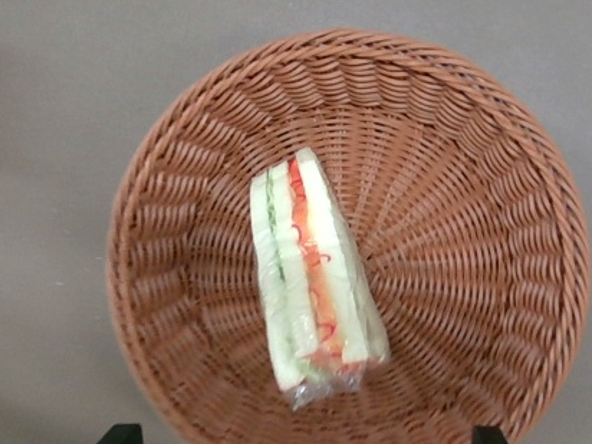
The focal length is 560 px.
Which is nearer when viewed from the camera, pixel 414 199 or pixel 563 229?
pixel 563 229

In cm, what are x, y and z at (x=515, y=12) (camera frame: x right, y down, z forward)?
(14.2, -13.6, 35.5)

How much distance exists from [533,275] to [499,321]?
0.043 meters

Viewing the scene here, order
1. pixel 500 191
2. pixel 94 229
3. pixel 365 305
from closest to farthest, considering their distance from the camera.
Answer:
1. pixel 365 305
2. pixel 500 191
3. pixel 94 229

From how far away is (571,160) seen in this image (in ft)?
1.171

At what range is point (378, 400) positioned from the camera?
37.4cm

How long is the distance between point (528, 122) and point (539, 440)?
0.229 m

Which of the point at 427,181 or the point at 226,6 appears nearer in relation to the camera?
the point at 427,181

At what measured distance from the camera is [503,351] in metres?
0.348

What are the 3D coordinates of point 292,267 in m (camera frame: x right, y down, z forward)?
(-0.001, 0.024, 0.291)

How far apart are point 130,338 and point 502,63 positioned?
0.297 meters

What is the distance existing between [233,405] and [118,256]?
0.125m

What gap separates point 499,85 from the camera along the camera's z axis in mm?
306

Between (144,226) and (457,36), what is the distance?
235 mm

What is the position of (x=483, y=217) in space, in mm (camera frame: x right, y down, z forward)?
(124, -3, 358)

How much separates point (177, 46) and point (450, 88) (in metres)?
0.187

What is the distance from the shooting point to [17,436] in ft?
1.428

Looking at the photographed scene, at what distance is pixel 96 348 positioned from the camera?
1.377ft

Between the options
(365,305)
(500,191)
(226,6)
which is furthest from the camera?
(226,6)

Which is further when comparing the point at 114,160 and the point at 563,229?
the point at 114,160

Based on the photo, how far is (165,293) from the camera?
1.246 feet

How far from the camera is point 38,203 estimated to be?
1.365 feet

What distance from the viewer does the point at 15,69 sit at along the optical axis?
409 mm
